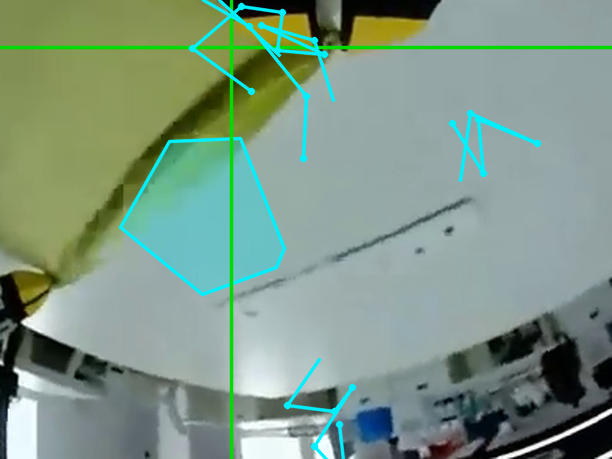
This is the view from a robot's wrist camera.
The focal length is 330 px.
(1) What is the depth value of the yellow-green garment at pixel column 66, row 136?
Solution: approx. 6.0 in
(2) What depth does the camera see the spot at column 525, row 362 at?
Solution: approx. 67.1 in
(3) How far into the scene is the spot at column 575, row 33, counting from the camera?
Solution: approx. 4.5 in
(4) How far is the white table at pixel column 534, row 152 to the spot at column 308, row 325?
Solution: approx. 12.6 in
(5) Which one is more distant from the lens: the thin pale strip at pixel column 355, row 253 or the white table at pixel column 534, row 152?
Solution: the thin pale strip
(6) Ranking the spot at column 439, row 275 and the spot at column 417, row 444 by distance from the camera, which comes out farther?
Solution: the spot at column 417, row 444
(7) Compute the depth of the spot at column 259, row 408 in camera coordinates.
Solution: approx. 98.5 in
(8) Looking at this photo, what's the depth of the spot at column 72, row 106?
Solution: approx. 5.5 in
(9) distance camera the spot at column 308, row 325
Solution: approx. 16.0 in
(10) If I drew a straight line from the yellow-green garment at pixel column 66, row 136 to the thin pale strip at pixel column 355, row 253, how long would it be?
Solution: approx. 9.1 in
